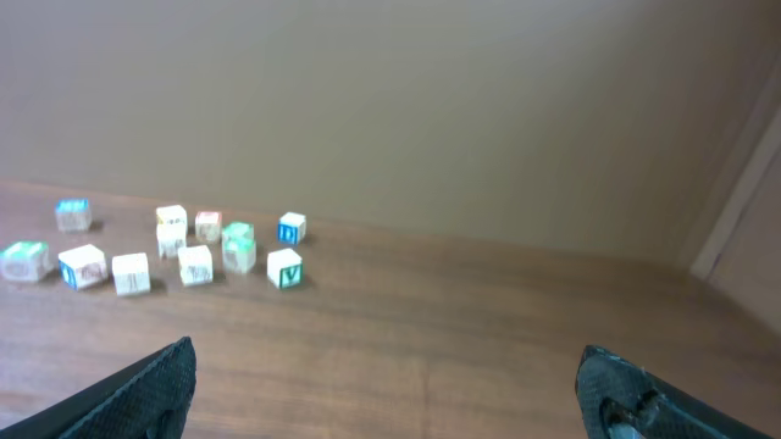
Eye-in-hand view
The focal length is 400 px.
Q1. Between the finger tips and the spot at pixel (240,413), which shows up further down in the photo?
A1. the spot at pixel (240,413)

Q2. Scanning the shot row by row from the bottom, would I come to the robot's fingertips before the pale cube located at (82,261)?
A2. yes

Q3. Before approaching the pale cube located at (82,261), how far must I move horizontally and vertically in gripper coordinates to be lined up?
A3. 30.9 centimetres left; 13.3 centimetres down

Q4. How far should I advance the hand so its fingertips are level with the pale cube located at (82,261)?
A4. 26.8 centimetres

